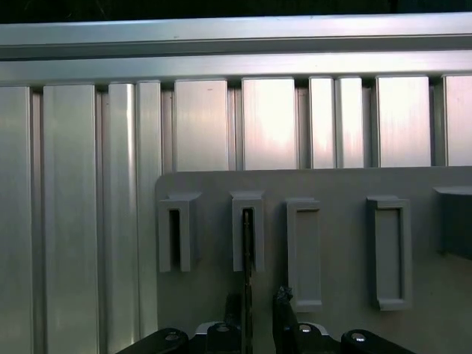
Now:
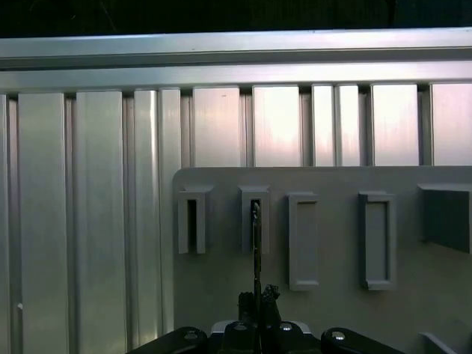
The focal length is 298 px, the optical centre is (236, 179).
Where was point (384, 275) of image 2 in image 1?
[398, 292]
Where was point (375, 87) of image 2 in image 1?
[380, 79]
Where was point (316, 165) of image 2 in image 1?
[314, 167]
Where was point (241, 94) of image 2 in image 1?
[230, 88]
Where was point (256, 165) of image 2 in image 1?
[246, 168]
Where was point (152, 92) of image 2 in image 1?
[129, 86]
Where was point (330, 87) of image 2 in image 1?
[330, 80]
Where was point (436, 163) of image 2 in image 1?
[451, 164]
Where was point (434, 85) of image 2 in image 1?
[448, 78]
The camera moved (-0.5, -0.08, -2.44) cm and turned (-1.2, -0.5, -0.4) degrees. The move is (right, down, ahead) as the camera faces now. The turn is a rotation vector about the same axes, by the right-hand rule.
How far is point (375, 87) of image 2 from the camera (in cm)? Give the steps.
Match in image 1: (380, 79)
Lens distortion: small
Without the rotation = (380, 79) rotated by (1.2, 0.5, 0.4) degrees = (385, 73)
Parallax in y = 73 − 87 = -14 px
Pixels from centre = 73 − 179 = -106 px
Depth = (focal length × move down − pixels from centre × move ahead) ÷ parallax = (298 × (-0.08) − (-106) × (-2.44)) ÷ (-14) = (-23.84 − 258.64) ÷ (-14) = -282.48 ÷ (-14) = 20.2 cm
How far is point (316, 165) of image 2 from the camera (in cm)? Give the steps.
Match in image 1: (314, 167)
Lens distortion: small
Without the rotation = (314, 167) rotated by (1.2, 0.5, 0.4) degrees = (317, 161)
Parallax in y = 161 − 165 = -4 px, too small to triangulate
Depth ≈ 19.6 cm
